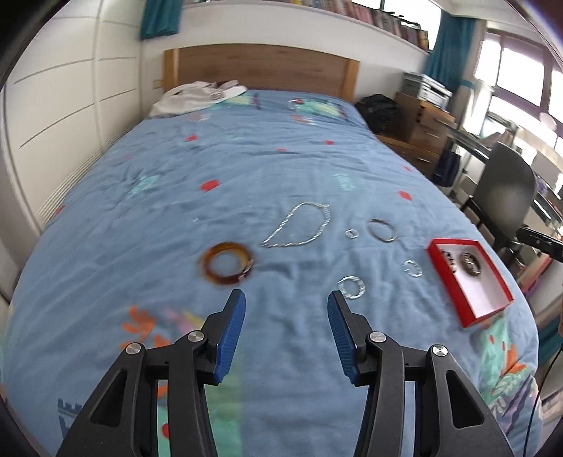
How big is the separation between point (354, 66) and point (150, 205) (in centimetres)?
181.3

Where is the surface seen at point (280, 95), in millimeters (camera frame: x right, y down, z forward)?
(-32, -945, 1190)

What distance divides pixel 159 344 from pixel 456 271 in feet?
1.89

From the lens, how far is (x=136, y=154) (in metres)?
0.58

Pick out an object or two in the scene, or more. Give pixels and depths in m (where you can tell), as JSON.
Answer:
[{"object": "amber bangle", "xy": [227, 267]}, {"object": "thin metal bangle", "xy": [382, 230]}, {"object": "red box", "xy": [454, 241], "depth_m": 0.403}, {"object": "silver chain", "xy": [299, 225]}]

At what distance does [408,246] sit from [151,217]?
0.53 m

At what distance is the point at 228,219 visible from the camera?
389 mm

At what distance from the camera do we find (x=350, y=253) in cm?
36.6

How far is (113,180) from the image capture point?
0.46m

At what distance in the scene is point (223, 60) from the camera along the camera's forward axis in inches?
45.91

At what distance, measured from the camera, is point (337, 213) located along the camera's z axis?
44.8 centimetres

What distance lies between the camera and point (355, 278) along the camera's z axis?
0.33m

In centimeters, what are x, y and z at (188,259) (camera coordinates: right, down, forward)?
(-15.2, 3.1, 31.4)

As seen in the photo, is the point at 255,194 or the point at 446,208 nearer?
the point at 255,194

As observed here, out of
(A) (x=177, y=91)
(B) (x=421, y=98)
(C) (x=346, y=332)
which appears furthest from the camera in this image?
(B) (x=421, y=98)

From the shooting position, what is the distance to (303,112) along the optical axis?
1141mm

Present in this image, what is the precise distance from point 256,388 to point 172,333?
127mm

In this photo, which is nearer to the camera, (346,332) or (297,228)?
(346,332)
